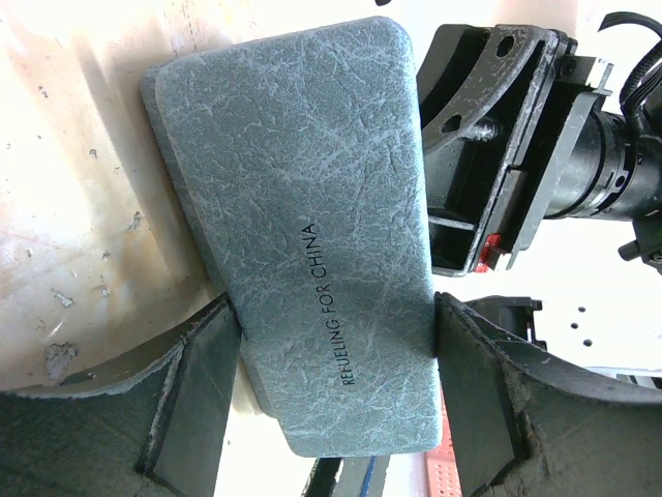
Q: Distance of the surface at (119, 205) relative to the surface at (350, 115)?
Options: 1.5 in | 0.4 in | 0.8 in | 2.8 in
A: 2.8 in
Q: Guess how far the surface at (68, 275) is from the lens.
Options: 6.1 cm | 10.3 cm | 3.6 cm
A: 10.3 cm
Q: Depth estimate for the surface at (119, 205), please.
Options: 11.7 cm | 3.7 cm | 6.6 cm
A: 11.7 cm
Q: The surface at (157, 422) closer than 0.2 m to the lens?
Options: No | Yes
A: Yes
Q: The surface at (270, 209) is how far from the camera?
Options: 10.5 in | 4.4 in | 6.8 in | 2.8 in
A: 4.4 in
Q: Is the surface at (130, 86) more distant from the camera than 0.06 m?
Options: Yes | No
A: Yes
